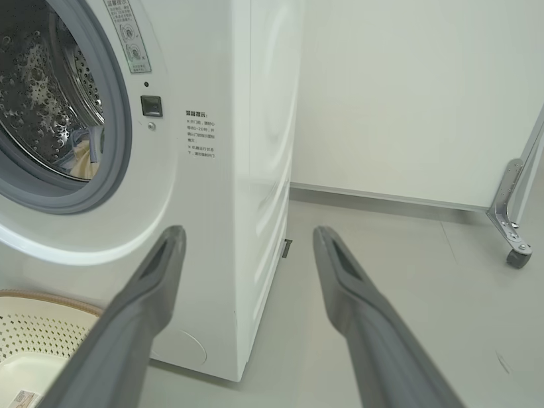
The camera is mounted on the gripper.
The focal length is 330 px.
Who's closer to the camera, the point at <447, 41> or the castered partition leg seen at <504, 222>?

point at <447, 41>

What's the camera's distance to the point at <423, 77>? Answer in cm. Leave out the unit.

86.4

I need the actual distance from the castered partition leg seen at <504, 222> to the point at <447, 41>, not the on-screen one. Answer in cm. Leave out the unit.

52.9

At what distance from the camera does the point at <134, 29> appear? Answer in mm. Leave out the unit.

285

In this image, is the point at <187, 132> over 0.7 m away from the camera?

No

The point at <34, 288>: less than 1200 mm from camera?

Yes

